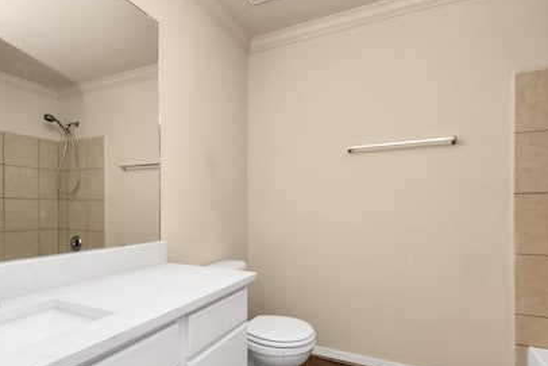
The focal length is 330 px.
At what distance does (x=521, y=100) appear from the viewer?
191cm

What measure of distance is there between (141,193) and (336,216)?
51.4 inches

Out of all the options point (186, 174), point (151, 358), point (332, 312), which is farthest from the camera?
point (332, 312)

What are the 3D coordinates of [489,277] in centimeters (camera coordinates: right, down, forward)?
(122, 55, 192)

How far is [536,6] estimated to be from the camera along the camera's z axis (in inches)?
76.4

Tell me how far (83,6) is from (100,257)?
106 centimetres

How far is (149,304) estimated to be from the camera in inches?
37.1

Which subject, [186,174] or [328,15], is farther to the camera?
[328,15]

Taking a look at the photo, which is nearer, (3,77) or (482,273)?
(3,77)

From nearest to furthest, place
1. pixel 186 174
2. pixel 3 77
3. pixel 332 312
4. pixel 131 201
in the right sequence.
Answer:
pixel 3 77 → pixel 131 201 → pixel 186 174 → pixel 332 312

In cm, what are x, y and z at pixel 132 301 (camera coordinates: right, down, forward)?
(-44, 37, 97)

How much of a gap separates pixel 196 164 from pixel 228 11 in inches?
42.3

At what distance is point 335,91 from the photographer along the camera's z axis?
7.71ft

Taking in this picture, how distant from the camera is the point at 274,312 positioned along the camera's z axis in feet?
7.96

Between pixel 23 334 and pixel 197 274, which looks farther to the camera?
pixel 197 274

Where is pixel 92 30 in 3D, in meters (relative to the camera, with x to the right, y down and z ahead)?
(-0.80, -0.66, 1.44)

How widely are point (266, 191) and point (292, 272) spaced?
0.64 m

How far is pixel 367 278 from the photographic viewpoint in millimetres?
2181

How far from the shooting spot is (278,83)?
2529 millimetres

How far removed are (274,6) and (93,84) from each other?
1.33m

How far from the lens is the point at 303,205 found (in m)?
2.39

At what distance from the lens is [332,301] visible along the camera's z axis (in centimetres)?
227

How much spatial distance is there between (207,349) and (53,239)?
712mm
